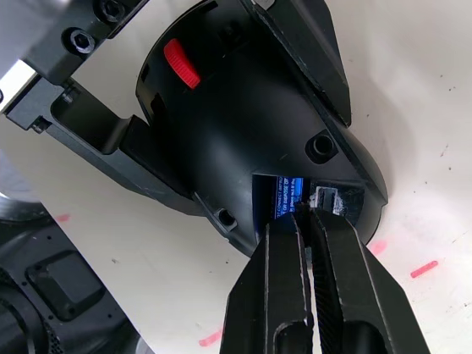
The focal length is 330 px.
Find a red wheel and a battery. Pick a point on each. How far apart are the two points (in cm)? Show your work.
Red wheel: at (181, 63), depth ≈ 10.7 cm
Battery: at (277, 196), depth ≈ 11.1 cm
Gap in the image plane ≈ 5.3 cm
Depth gap = 11.1 − 10.7 = 0.4 cm
Distance = √(gap in the image plane² + depth gap²) = √(5.3² + 0.4²) = 5.3 cm
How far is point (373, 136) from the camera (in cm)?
12.3
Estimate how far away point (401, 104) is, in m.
0.118
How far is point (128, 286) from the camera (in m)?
0.165
